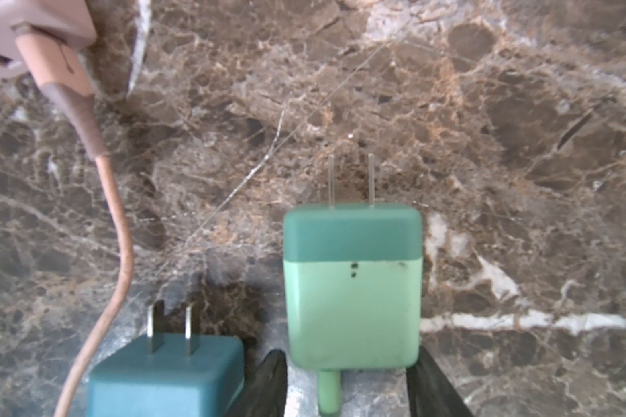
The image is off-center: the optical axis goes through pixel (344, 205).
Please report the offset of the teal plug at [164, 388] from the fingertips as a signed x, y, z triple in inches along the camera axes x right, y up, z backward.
(-2.2, 0.0, 0.5)
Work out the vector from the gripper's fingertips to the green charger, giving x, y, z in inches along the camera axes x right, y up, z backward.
(0.1, 1.6, 0.7)
